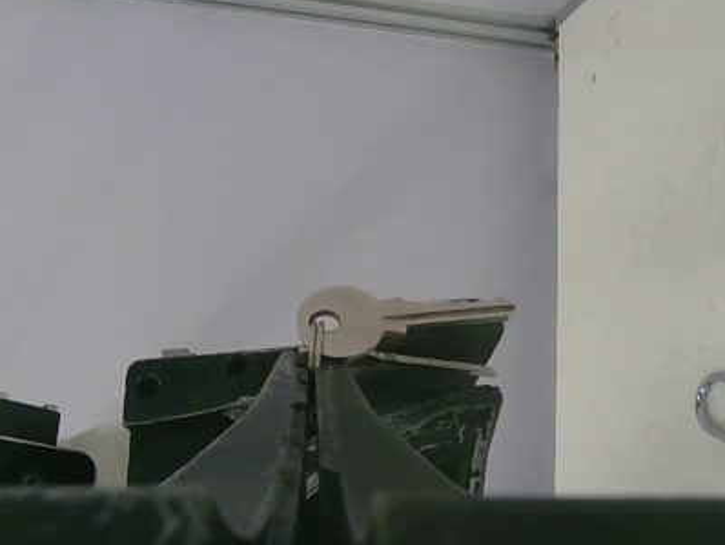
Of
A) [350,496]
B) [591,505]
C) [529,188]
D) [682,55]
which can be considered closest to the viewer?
[591,505]

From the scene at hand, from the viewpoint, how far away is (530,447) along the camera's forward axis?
848 millimetres

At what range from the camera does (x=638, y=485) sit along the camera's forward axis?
2.011ft

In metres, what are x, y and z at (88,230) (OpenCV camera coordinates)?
(-0.306, -0.047, 0.773)

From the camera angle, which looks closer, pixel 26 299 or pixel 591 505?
pixel 591 505

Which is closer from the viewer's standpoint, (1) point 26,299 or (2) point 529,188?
(1) point 26,299

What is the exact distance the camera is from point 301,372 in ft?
0.43

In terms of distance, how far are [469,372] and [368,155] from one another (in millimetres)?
712

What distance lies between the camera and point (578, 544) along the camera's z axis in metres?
0.03

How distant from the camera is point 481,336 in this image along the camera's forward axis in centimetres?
15.8

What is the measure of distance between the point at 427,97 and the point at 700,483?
53.9 centimetres

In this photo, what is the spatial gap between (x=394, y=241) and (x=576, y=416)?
28.4 centimetres

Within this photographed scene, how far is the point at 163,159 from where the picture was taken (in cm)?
80.3

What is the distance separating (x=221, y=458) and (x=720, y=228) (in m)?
0.54

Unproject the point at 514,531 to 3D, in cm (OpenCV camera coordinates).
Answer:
(0.7, 1.2, 3.4)

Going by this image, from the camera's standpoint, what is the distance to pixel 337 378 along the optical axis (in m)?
0.13

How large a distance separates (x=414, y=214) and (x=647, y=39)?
0.31 m

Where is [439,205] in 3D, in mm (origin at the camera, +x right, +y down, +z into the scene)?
(92, -81, 869)

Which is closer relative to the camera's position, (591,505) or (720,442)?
(591,505)

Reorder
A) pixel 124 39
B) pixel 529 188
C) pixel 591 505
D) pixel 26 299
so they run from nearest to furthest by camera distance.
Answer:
pixel 591 505, pixel 26 299, pixel 124 39, pixel 529 188

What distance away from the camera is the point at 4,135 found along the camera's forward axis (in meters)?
0.77

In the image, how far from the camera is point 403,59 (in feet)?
2.91

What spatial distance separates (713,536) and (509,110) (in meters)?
0.92
